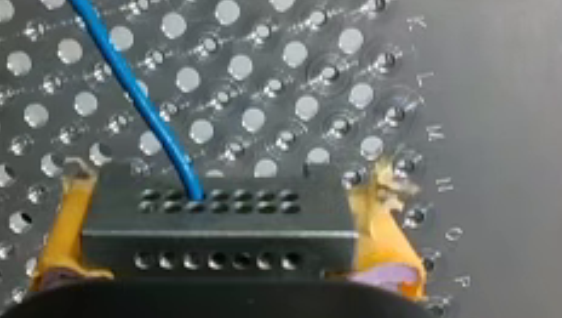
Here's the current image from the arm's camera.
Prompt: In this picture, how far from the camera is the spot at pixel (306, 1)? Reply in plain English.
Response: From where the picture was taken, the spot at pixel (306, 1) is about 25.7 centimetres away.

Prompt: Which one is farther, camera-wise: the grey connector at (211, 236) or the spot at pixel (468, 256)? Reply in plain English.
Response: Ranking the grey connector at (211, 236) and the spot at pixel (468, 256) by depth, the farther comes out as the spot at pixel (468, 256).

Prompt: What's the range from the camera to the spot at pixel (56, 205)? Reply in plain English.
Response: The spot at pixel (56, 205) sits 27.9 centimetres from the camera.

Prompt: Let me know the depth of the spot at pixel (478, 311). Reply in plain English.
Response: The camera is separated from the spot at pixel (478, 311) by 28.8 centimetres.

Prompt: How far from the camera would you say the spot at pixel (558, 277) is? Reply in plain English.
Response: Relative to the camera, the spot at pixel (558, 277) sits at a depth of 28.3 centimetres.

Prompt: Camera distance of the spot at pixel (69, 248)? Reply in plain English.
Response: Relative to the camera, the spot at pixel (69, 248) sits at a depth of 11.7 centimetres.

Prompt: Say how far the grey connector at (211, 236) is from the spot at pixel (478, 311). Reply in plain English.
Response: Between the grey connector at (211, 236) and the spot at pixel (478, 311), the distance is 19.8 centimetres.

Prompt: Report the depth value at the spot at pixel (350, 265). Reply in plain English.
Response: From the viewpoint of this photo, the spot at pixel (350, 265) is 11.8 centimetres away.

